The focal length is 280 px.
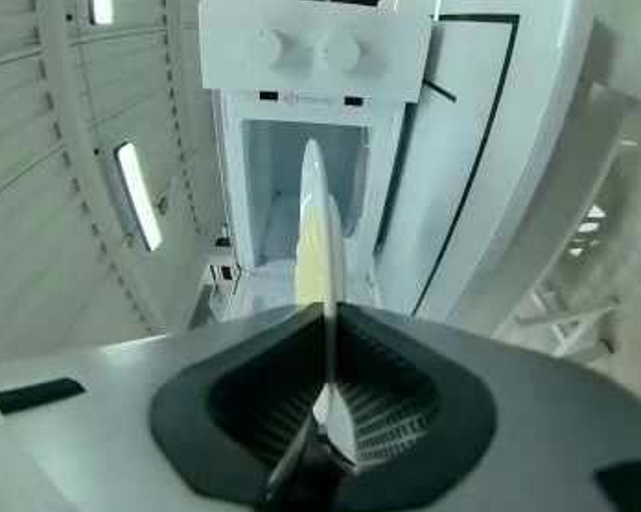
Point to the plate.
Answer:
(314, 214)

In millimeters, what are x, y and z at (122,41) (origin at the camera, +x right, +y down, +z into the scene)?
(-1988, -1909, 1837)

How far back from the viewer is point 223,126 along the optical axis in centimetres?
31.1

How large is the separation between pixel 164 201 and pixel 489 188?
336.8 centimetres

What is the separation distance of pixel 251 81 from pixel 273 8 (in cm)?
7.9

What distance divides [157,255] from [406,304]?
3.617 meters

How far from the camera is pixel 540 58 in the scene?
11.1 centimetres

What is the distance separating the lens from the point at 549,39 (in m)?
0.099

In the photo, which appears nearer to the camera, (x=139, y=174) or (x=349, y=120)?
(x=349, y=120)

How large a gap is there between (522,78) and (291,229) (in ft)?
1.691

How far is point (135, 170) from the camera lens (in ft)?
7.239

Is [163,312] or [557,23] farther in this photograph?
[163,312]

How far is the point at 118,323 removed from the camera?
2809mm

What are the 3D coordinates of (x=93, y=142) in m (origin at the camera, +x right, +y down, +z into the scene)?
(-2.043, -0.860, 1.950)

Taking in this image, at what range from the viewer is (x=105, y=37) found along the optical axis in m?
1.621

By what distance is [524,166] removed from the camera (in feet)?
0.491

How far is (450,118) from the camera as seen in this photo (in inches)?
9.05

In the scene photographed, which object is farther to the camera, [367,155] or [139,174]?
[139,174]
